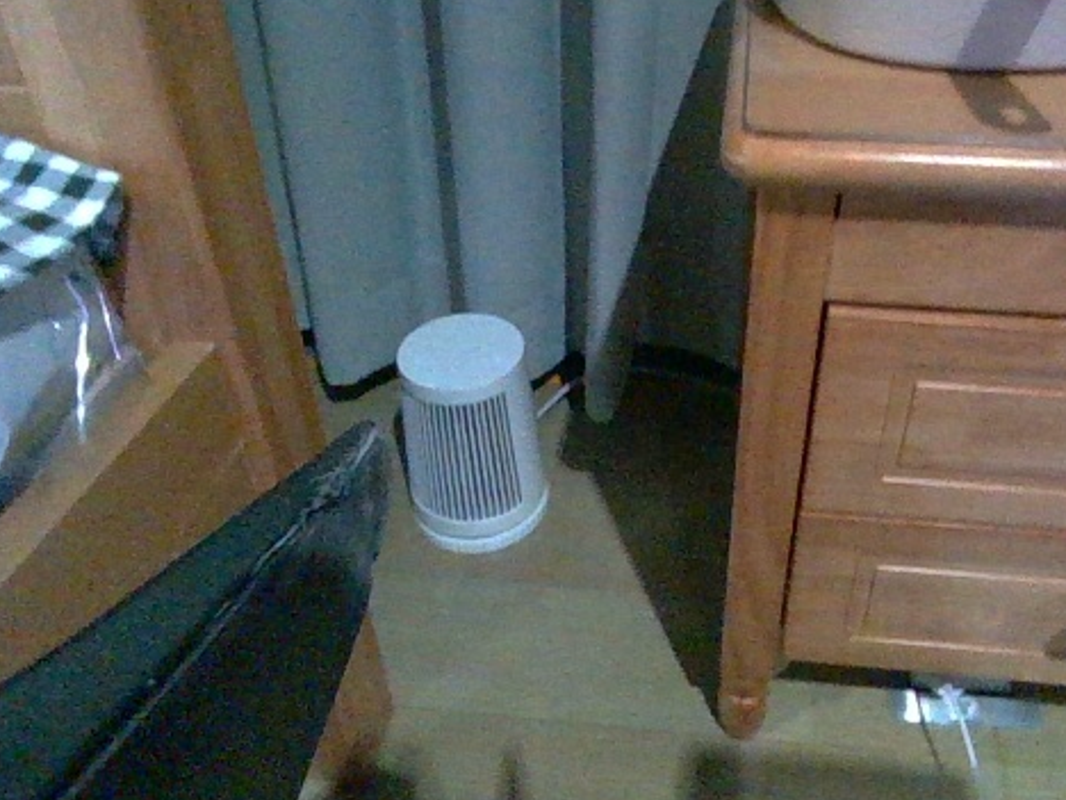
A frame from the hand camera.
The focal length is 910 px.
[request] How long is the small white heater in actual size?
[reply] 0.214 m
[request] What's the depth of the small white heater in this frame?
[reply] 0.774 m
[request] Find the real distance, not the image one, between the checked cloth at (21,201) and the small white heater at (470,427).
[reply] 0.440 m
[request] Ignore everything else; how wide is the small white heater?
[reply] 0.114 m
[request] Depth to the checked cloth, please.
[reply] 0.377 m
